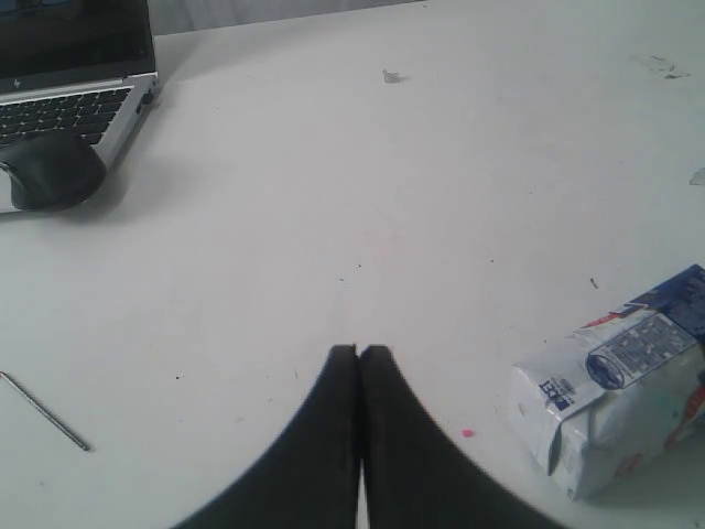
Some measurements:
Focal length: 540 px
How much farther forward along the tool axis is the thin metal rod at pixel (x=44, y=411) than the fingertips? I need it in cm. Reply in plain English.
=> For the fingertips to be even with the thin metal rod at pixel (x=44, y=411), the arm must advance 13.4 centimeters.
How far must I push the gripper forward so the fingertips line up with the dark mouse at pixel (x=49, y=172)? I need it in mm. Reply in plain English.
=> The remaining forward travel before the fingers are even with the dark mouse at pixel (x=49, y=172) is 286 millimeters.
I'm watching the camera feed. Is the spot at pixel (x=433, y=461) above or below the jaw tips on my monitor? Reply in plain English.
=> The spot at pixel (x=433, y=461) appears below the jaw tips in the photo.
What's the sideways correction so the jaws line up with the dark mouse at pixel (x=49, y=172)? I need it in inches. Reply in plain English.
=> Centering the tool tip on the dark mouse at pixel (x=49, y=172) calls for a sideways translation of 8.6 inches left.
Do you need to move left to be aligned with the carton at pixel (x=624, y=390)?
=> No
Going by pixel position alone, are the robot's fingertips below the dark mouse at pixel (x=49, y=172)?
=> Yes.
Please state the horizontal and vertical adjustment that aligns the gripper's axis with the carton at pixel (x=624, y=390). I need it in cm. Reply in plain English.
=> Aligning the claw with the carton at pixel (x=624, y=390) in the gripper's own frame takes 9.3 centimeters right and 4.3 centimeters down.
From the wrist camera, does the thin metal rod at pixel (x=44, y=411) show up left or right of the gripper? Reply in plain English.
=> To reach the thin metal rod at pixel (x=44, y=411), the hand has to go left.
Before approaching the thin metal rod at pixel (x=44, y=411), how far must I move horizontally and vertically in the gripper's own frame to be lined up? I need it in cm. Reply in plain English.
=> To line the gripper up with the thin metal rod at pixel (x=44, y=411) in its own frame, it should move 16.0 centimeters left and 11.1 centimeters down.
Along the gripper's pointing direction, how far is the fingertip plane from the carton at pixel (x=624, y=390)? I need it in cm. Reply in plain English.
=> The carton at pixel (x=624, y=390) lies ahead of the gripper tips, along the gripper axis, by 5.8 centimeters.
